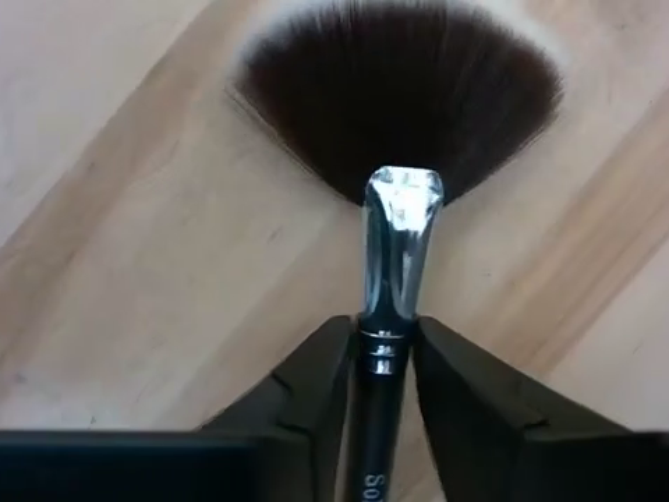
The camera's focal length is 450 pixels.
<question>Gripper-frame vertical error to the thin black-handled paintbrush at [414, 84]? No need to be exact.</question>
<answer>Up: 6cm.</answer>
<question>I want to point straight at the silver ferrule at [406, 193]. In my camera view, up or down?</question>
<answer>Up.</answer>
